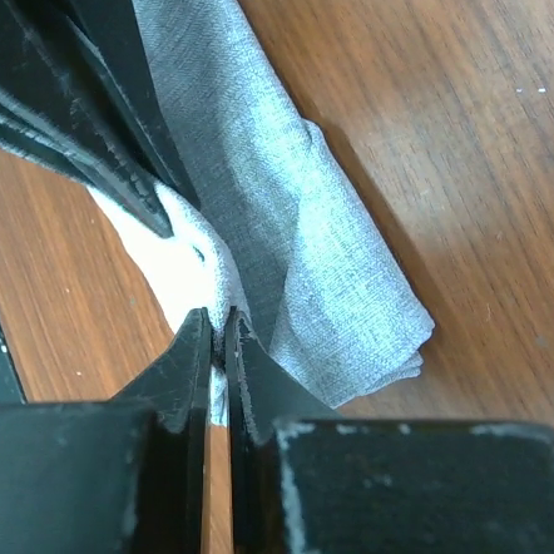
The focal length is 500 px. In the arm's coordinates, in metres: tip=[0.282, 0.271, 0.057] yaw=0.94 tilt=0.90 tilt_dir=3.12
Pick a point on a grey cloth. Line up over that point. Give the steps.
Grey cloth: at (285, 222)
Where the gripper would land: (271, 299)
Error right in the image ≈ 0.004 m
Error up in the image ≈ 0.027 m
Image right, in the arm's axes = (cos(yaw), sin(yaw)) = (cos(0.94), sin(0.94)) = (0.590, 0.808)
Image up, in the arm's axes = (-sin(yaw), cos(yaw)) = (-0.808, 0.590)
Move = error right × image right + error up × image up = 0.004 × (0.590, 0.808) + 0.027 × (-0.808, 0.590) = (-0.019, 0.019) m
New position = tip + move = (0.282, 0.271) + (-0.019, 0.019) = (0.263, 0.290) m
Length of the move = √((-0.019)² + 0.019²) = 0.027 m
Lined up already (within 0.02 m)? 0.027 ≥ 0.02, so no
